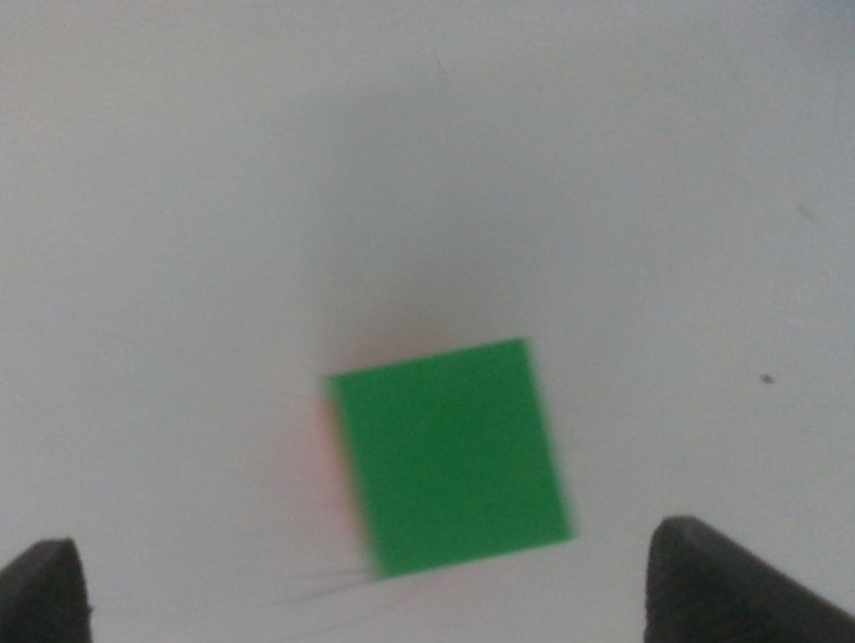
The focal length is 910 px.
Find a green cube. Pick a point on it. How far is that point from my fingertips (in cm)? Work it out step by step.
Where the fingertips would meet: at (387, 590), depth ≈ 11.9 cm
Green cube: at (448, 455), depth ≈ 20.0 cm
Ahead = object depth − fingertip depth = 20.0 − 11.9 = 8.1 cm
Right of the fingertips ≈ 1.6 cm
Down from the fingertips ≈ -1.0 cm
Straight-line distance = √(ahead² + right² + down²) = √(8.1² + 1.6² + (-1.0)²) = 8.3 cm
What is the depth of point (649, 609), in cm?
11.9
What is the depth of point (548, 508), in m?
0.200
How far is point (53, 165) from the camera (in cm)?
31.7
